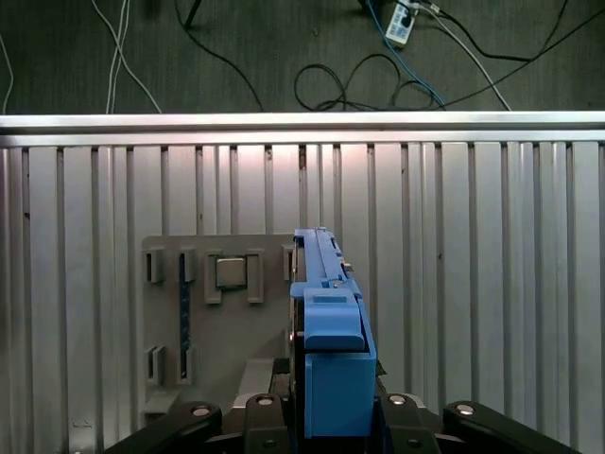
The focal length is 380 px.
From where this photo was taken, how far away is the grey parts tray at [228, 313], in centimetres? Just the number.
42.6
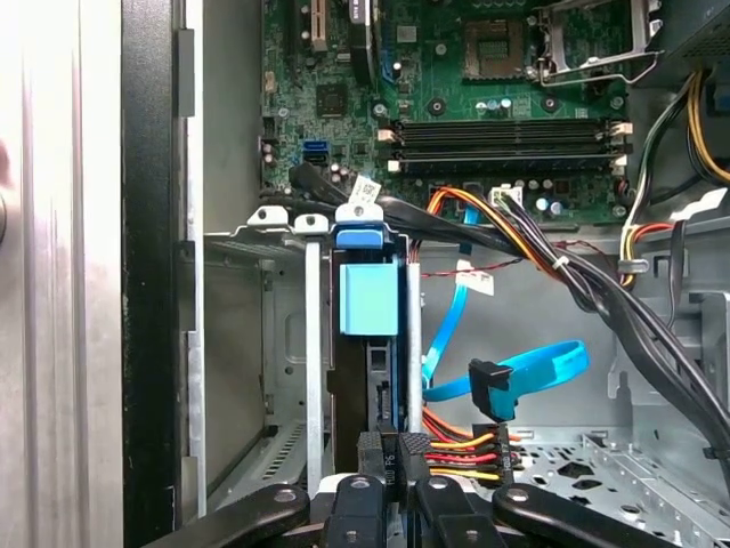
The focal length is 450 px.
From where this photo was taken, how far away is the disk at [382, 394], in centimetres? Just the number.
17.1
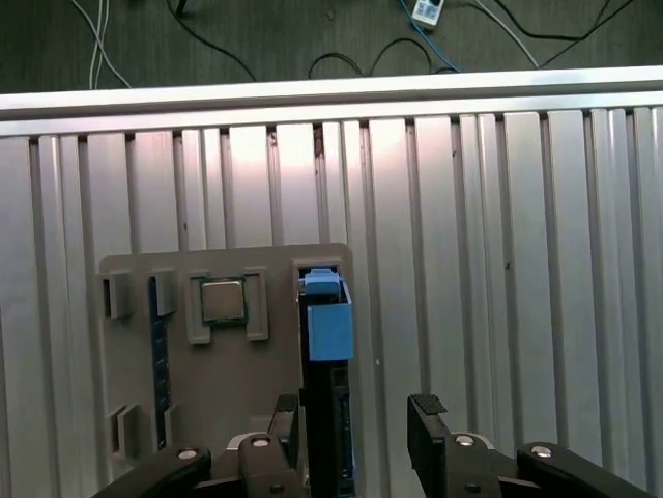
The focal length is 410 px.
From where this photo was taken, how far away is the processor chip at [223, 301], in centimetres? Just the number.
32.9
